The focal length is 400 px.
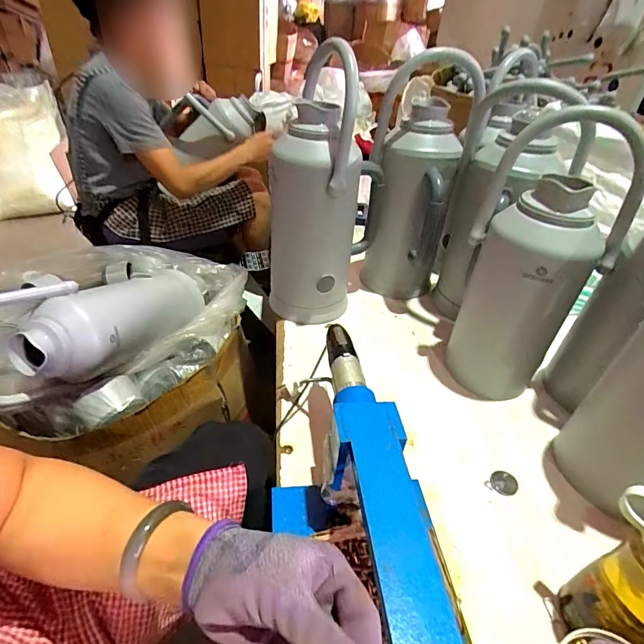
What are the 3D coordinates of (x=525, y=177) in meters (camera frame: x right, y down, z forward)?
(0.327, -0.232, 0.647)

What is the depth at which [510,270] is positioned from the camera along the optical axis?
581 millimetres

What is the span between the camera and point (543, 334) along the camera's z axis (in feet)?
2.037

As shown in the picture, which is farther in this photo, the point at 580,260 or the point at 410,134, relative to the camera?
the point at 410,134

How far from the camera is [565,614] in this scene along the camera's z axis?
0.442 metres

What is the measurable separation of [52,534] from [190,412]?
0.525 meters

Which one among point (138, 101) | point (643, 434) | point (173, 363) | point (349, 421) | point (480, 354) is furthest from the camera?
point (138, 101)

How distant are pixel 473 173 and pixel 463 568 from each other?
25.72 inches

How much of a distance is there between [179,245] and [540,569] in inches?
47.55

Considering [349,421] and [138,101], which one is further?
[138,101]

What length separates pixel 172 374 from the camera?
2.725 ft

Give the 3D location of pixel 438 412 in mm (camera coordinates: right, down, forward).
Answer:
(192, 148, 664)

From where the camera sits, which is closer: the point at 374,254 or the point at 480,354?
the point at 480,354

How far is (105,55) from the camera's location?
2021mm

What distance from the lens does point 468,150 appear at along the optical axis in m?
0.731

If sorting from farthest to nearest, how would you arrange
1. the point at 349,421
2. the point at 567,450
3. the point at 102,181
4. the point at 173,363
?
the point at 102,181 > the point at 173,363 > the point at 567,450 > the point at 349,421

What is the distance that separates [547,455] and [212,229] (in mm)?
1115

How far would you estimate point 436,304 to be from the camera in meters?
0.900

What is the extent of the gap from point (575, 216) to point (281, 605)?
0.556 m

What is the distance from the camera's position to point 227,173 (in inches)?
47.94

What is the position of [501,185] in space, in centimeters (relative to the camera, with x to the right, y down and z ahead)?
(26.1, -19.9, 58.7)

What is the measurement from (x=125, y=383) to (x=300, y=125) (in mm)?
563

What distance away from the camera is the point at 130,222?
1224 millimetres
